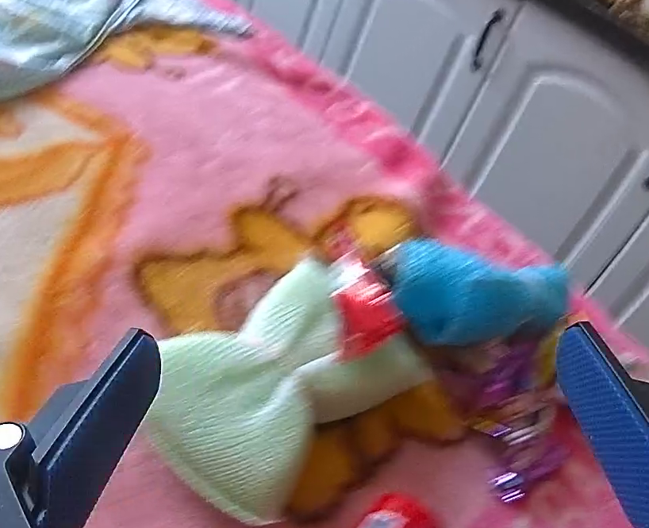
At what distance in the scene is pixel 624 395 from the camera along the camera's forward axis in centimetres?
8.2

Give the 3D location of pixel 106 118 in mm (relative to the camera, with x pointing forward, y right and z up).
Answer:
(331, -166, 104)

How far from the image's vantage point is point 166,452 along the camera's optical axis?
0.171 m

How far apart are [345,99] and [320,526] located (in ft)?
1.287

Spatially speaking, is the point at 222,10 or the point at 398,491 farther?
the point at 222,10

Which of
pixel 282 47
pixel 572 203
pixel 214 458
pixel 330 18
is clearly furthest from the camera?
pixel 330 18

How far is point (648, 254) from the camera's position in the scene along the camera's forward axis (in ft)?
2.378

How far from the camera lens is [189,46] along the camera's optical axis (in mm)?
456

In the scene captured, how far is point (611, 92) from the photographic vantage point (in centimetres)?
67.6

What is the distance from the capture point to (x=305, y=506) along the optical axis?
0.193 m

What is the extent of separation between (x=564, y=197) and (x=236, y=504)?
825 millimetres

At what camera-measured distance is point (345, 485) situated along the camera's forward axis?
8.09 inches

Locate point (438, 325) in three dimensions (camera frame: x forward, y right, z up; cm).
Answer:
(24.2, 5.7, -3.2)

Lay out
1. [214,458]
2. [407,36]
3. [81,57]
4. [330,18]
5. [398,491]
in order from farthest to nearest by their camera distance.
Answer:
[330,18], [407,36], [81,57], [398,491], [214,458]

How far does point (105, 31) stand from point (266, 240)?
0.303 meters

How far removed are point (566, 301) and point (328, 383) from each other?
19.5cm

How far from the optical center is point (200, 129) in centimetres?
35.8

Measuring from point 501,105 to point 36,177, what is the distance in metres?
0.801

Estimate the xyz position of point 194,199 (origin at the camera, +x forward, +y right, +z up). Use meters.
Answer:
(0.304, -0.083, 0.040)

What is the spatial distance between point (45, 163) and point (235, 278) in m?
0.152

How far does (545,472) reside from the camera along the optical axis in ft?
0.759

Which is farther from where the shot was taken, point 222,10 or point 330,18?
point 330,18

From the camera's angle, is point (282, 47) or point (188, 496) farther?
point (282, 47)
